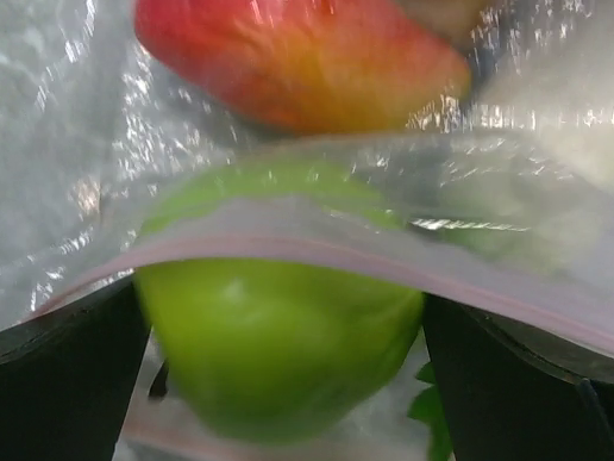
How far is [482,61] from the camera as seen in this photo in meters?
0.190

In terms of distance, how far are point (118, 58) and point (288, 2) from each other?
82 mm

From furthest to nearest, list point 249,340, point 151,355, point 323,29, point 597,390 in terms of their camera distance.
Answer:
point 151,355 → point 323,29 → point 249,340 → point 597,390

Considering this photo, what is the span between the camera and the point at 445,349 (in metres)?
0.125

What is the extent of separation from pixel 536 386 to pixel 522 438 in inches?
0.46

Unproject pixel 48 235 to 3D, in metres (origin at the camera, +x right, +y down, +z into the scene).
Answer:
(-0.098, 0.002, 0.174)

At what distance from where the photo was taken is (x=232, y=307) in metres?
0.111

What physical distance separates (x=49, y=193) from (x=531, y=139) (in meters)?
0.190

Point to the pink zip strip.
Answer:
(528,310)

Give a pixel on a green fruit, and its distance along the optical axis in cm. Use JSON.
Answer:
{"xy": [269, 360], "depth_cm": 11.0}

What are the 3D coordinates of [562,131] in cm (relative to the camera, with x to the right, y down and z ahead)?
(10.3, -4.0, 18.8)

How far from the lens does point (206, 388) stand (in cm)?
11.4

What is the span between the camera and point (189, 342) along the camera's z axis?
112 millimetres

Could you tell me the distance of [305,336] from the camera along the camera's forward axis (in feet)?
0.364

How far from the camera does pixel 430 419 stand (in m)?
0.172

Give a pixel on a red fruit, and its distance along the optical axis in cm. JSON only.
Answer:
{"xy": [281, 37], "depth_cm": 14.0}

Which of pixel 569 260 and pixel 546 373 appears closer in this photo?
pixel 546 373

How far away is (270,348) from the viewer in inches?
4.31

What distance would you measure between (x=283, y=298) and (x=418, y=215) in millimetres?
93

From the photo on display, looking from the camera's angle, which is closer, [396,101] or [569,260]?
[396,101]
